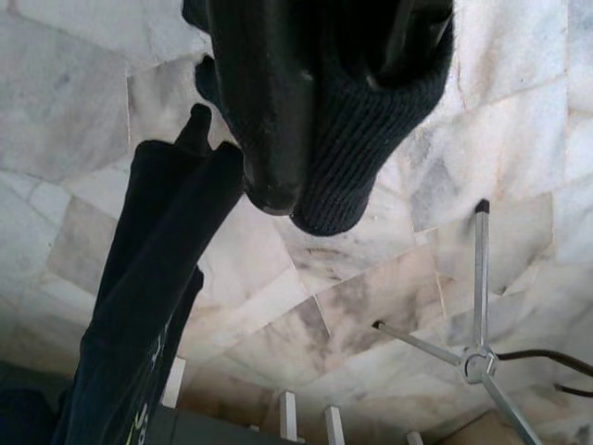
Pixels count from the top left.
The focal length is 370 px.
more remote of point (563, 209) and point (79, 52): point (563, 209)
depth reading for point (295, 314): 1034 mm
camera range to point (384, 260): 950 mm
closer: point (535, 201) or point (285, 380): point (535, 201)
point (343, 323) depth from viewpoint: 1065 mm
Euclidean distance point (535, 201) to point (343, 323): 579 mm
